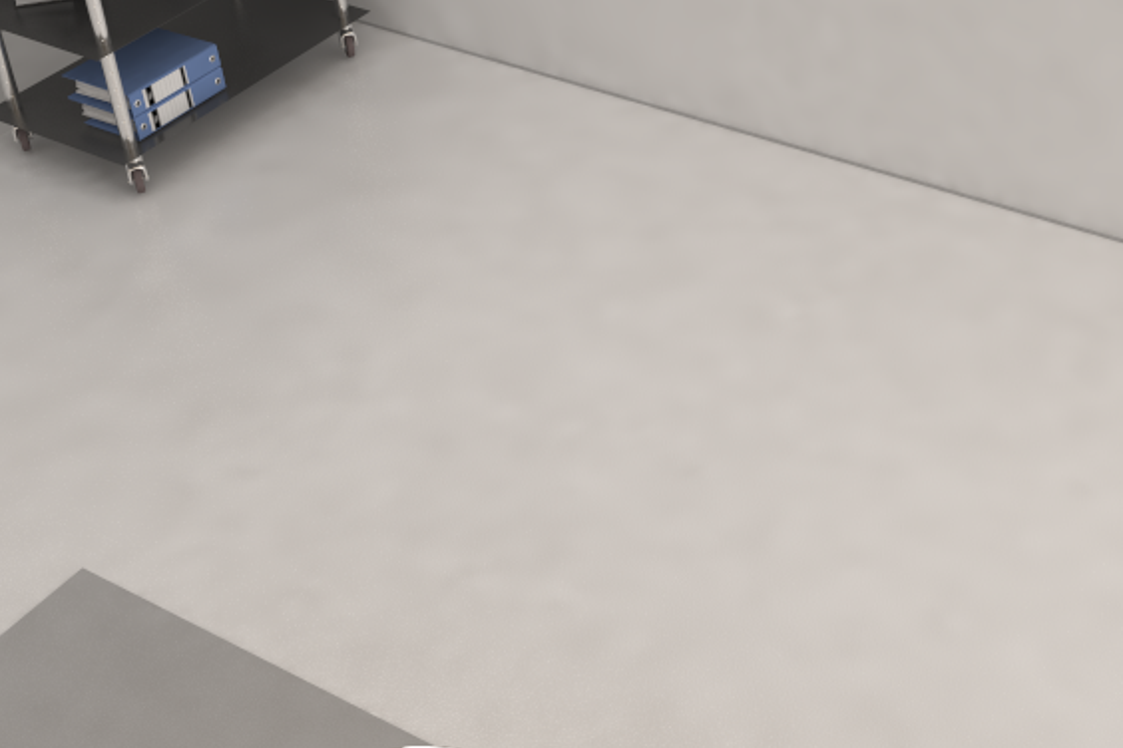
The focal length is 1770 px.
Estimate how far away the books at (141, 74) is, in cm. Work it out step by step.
Endpoints: (84, 94), (208, 42)
True size ≈ 37.5 cm
Apparent size = √((208 - 84)² + (94 - 42)²) = 134 px
Depth = focal length × true size / apparent size = 1770 × 37.5 / 134 = 495.3 cm
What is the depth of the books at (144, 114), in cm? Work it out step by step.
Endpoints: (69, 98), (225, 86)
True size ≈ 44.0 cm
Apparent size = √((225 - 69)² + (98 - 86)²) = 156 px
Depth = focal length × true size / apparent size = 1770 × 44.0 / 156 = 499.2 cm
